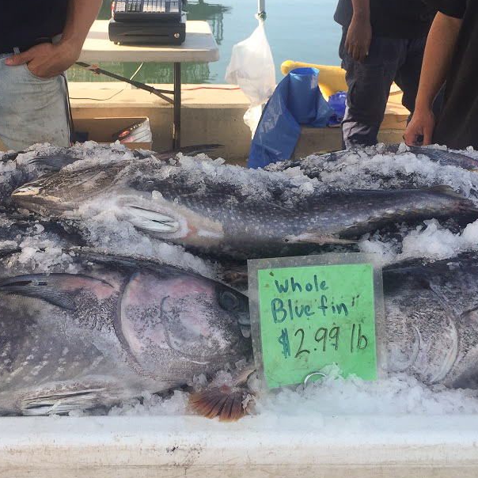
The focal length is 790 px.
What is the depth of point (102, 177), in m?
1.59
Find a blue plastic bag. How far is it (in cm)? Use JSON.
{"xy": [292, 116], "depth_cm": 313.2}
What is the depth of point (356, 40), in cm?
269.0
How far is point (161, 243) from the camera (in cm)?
154.8
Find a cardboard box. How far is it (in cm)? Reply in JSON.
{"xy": [108, 129], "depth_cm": 319.0}
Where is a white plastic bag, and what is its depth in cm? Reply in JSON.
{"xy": [252, 72], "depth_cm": 349.8}
